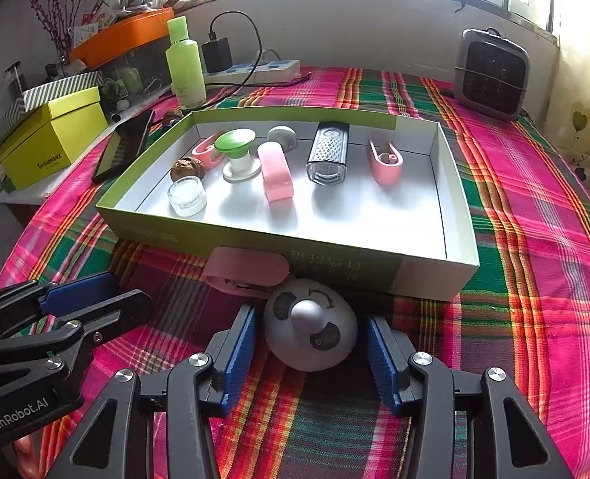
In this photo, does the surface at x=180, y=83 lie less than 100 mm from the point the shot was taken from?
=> no
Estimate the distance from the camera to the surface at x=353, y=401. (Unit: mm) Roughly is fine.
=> about 98 mm
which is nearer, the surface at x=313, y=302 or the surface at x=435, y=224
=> the surface at x=313, y=302
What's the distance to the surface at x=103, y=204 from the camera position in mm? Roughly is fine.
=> about 157 mm
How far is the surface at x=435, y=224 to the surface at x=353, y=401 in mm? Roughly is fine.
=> about 120 mm
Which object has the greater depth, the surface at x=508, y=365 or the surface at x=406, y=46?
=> the surface at x=406, y=46
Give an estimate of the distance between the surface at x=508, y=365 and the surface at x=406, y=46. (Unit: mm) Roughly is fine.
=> about 591 mm
